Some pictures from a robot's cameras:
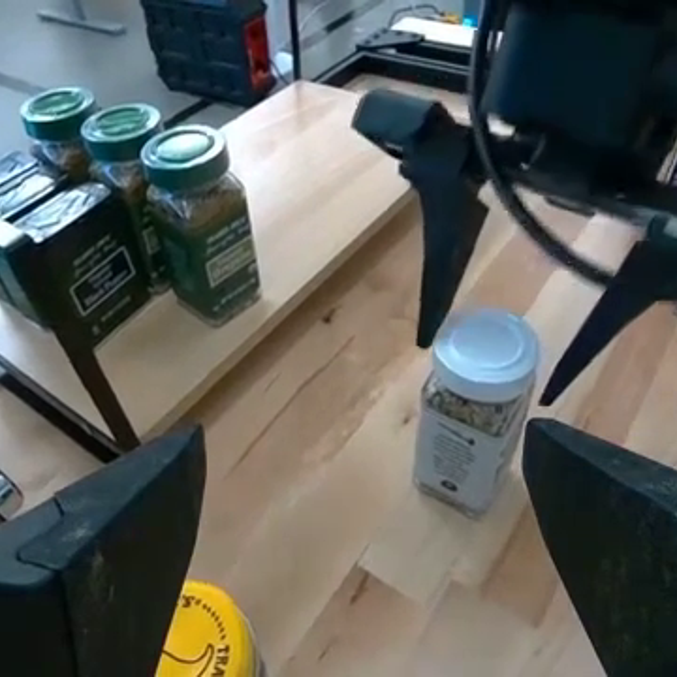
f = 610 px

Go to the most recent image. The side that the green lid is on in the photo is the left.
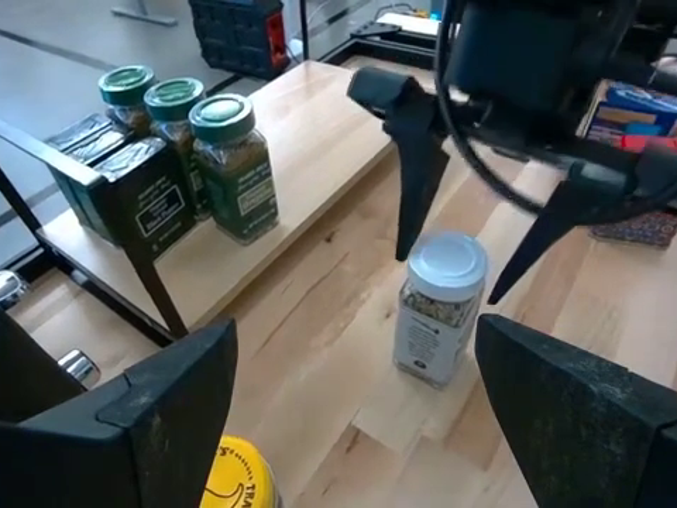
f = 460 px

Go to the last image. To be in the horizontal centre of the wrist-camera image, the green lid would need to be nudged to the right.
